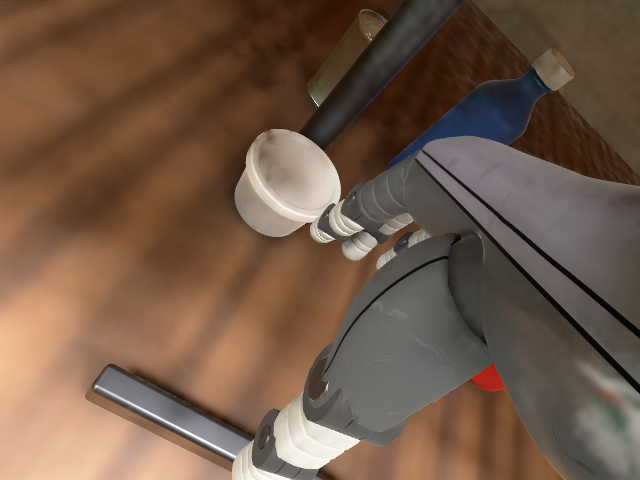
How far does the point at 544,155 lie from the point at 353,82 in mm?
636

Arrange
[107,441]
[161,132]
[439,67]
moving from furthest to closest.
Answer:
[439,67]
[161,132]
[107,441]

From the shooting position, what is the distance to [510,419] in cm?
36.5

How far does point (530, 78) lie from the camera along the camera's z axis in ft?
1.058

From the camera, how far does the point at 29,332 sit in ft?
0.638

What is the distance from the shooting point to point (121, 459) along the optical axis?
19.3 cm

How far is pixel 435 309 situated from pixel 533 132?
0.845m

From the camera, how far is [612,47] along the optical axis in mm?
1408

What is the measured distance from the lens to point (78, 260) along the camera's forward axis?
22.1 centimetres

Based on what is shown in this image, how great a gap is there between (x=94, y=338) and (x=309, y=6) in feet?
1.533

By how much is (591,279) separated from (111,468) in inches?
8.67

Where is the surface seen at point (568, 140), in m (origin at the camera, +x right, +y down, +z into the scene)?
(0.569, -0.228, 0.897)

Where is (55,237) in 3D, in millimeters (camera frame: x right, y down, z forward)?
(-148, -1, 220)

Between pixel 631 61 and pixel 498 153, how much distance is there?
71.91 inches

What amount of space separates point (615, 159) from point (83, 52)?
126.6cm

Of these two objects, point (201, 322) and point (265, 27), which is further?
point (265, 27)

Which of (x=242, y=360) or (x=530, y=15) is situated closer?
(x=242, y=360)

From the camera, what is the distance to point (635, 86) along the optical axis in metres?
1.471

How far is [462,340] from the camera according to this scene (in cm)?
7.3

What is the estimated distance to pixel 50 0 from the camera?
287 mm

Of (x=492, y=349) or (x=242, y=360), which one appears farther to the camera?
(x=242, y=360)

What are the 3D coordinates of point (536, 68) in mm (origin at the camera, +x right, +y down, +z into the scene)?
(175, -138, 316)

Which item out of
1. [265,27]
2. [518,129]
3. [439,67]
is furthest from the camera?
[439,67]
